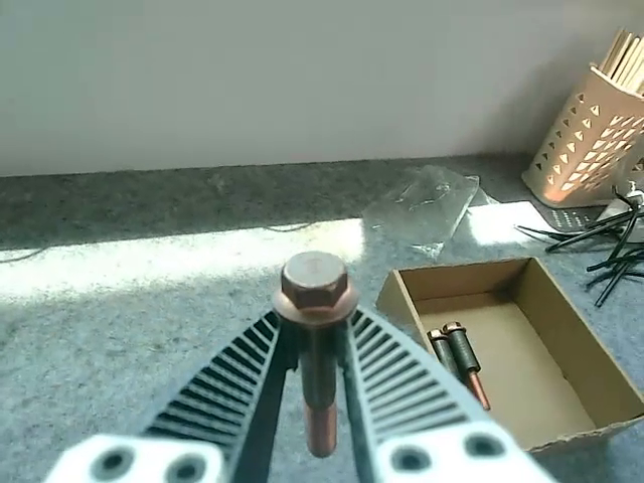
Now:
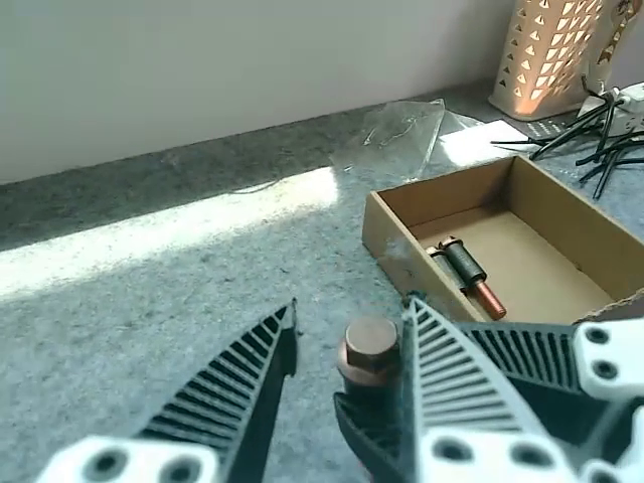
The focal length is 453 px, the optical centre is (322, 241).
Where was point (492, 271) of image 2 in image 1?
[486, 362]
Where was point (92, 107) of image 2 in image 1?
[157, 121]
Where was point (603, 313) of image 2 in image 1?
[573, 439]
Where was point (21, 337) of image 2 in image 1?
[61, 339]
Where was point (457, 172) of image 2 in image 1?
[475, 264]
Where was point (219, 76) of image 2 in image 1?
[278, 113]
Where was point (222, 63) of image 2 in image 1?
[283, 103]
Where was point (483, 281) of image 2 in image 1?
[476, 373]
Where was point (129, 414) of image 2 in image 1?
hidden
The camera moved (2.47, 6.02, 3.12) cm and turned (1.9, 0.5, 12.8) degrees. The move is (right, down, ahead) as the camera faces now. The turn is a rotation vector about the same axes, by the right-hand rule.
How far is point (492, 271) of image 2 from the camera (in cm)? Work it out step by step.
In image 1: (486, 362)
Lens distortion: small
Corrected for the turn = (486, 362) rotated by (-1.9, -0.5, -12.8) degrees = (507, 338)
Shift in y = 338 - 271 = 67 px
Pixels from centre = 338 - 241 = 97 px
Depth = (focal length * move down - pixels from centre * move ahead) / shift = (453 * 6.02 - 97 * 3.12) / 67 = (2727.06 - 302.64) / 67 = 2424.42 / 67 = 36.2 cm
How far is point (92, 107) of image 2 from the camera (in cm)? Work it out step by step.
In image 1: (157, 121)
Lens distortion: small
Corrected for the turn = (157, 121) rotated by (-1.9, -0.5, -12.8) degrees = (133, 176)
Shift in y = 176 - 107 = 69 px
Pixels from centre = 176 - 241 = -65 px
Depth = (focal length * move down - pixels from centre * move ahead) / shift = (453 * 6.02 - (-65) * 3.12) / 69 = (2727.06 - (-202.8)) / 69 = 2929.86 / 69 = 42.5 cm
